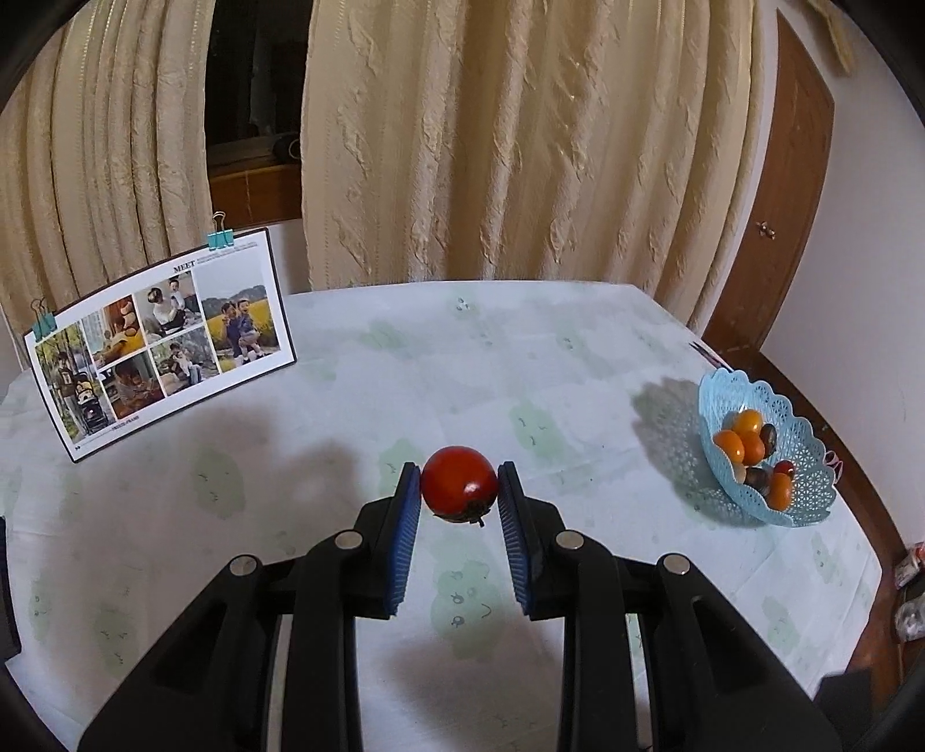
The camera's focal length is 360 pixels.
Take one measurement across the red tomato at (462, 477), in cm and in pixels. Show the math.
Real size ≈ 2.7 cm
Endpoints: (441, 518), (476, 450)
Size in the image = √((476 − 441)² + (518 − 450)²) = 76 px
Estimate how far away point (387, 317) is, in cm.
42.2
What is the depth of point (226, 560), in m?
0.182
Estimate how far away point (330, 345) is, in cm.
37.3
